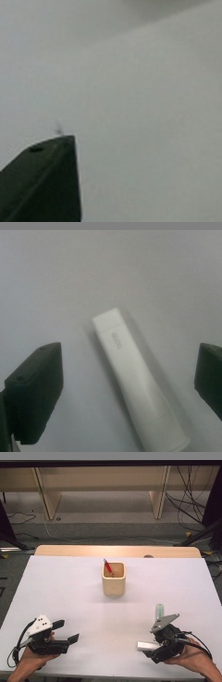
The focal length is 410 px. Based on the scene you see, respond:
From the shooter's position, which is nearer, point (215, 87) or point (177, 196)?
point (177, 196)

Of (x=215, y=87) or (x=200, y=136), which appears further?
(x=215, y=87)

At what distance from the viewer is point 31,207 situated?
74 millimetres

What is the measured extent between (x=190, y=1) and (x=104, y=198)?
170 mm

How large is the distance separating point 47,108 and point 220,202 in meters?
0.09

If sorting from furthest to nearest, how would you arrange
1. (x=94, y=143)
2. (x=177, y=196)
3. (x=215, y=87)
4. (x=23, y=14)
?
(x=23, y=14), (x=215, y=87), (x=94, y=143), (x=177, y=196)

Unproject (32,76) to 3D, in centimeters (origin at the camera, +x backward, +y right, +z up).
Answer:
(-22.3, -3.8, 1.8)

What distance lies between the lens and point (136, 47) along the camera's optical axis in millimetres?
244

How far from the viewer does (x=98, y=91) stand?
0.22m

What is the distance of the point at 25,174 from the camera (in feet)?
0.27

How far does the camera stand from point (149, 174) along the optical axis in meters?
0.18

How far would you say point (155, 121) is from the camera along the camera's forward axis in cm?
20.3

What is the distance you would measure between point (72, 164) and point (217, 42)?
183 mm

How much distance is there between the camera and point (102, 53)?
0.24 meters

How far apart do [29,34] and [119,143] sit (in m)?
0.09

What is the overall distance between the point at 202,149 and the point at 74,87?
0.241 feet

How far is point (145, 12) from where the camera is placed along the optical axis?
0.889 ft

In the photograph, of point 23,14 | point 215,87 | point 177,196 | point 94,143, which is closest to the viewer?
point 177,196

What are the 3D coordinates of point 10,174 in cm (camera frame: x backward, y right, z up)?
(-8.2, -1.8, -1.2)

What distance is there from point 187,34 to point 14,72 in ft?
0.34

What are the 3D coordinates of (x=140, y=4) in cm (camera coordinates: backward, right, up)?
(-27.7, 2.0, 7.1)

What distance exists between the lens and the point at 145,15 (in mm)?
268

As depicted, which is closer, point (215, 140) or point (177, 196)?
point (177, 196)
